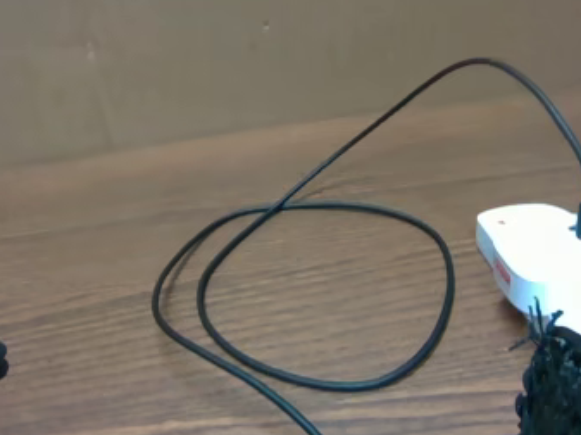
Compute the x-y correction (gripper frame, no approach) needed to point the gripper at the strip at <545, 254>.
You'd move 15.2 centimeters right and 10.7 centimeters down.
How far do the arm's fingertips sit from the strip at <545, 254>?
Looks like 25.9 centimeters.
